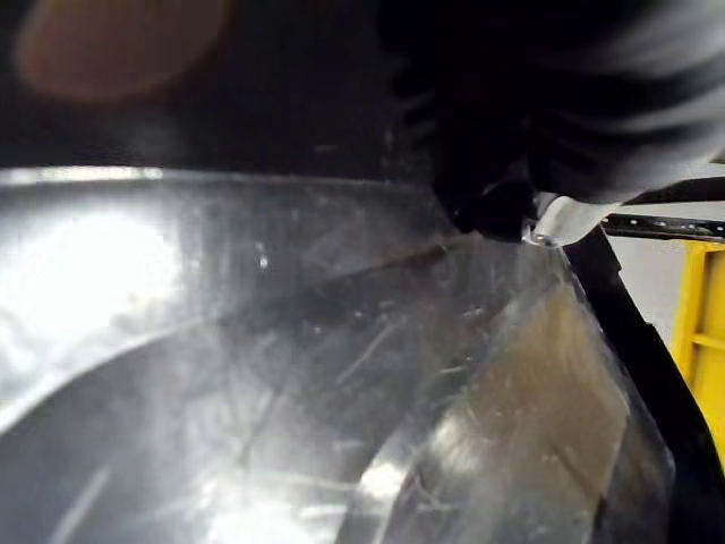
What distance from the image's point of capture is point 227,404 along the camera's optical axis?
0.064 meters

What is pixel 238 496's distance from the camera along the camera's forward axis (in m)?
0.063

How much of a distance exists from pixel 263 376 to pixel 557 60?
7.7cm

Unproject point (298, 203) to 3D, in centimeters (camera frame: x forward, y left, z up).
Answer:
(13.5, 2.7, 3.4)

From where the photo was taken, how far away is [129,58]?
0.255ft

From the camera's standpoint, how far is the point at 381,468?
0.272ft

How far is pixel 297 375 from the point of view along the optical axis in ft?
0.239

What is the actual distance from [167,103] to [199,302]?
0.051 m

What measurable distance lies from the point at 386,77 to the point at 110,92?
64mm

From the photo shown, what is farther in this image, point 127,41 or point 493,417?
point 493,417

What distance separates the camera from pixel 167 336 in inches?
3.10

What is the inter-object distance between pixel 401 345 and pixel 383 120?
0.067m

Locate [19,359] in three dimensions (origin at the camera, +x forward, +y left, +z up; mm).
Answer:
(79, 78, -15)

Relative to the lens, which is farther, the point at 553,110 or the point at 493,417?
the point at 493,417

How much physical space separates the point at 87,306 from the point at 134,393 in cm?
2.4

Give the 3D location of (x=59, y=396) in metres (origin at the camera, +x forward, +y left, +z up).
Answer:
(0.082, 0.072, -0.024)

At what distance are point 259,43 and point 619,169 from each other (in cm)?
10.7

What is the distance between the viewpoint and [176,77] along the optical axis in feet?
0.282

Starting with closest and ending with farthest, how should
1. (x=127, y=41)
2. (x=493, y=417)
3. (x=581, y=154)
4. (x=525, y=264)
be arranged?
(x=127, y=41) → (x=581, y=154) → (x=493, y=417) → (x=525, y=264)

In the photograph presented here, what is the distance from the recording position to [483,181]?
0.152 meters

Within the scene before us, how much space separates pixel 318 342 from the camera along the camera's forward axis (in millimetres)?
92

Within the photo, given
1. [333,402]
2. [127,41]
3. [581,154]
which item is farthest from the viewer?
[581,154]

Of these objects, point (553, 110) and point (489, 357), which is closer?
point (553, 110)
